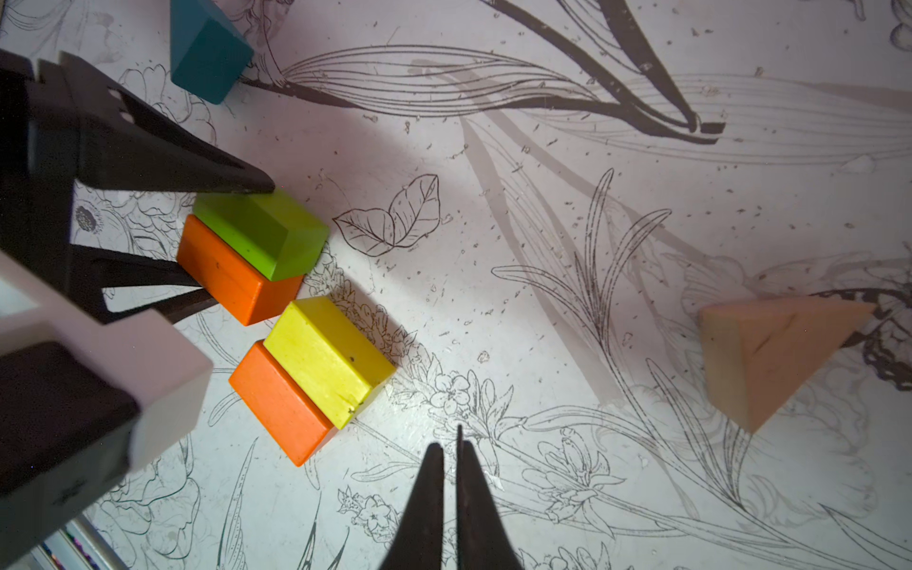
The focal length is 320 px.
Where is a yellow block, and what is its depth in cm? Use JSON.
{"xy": [324, 353], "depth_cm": 15.9}
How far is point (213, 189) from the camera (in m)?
0.143
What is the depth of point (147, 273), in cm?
17.5
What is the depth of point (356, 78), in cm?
18.4
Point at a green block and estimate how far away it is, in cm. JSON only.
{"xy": [264, 224], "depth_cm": 16.0}
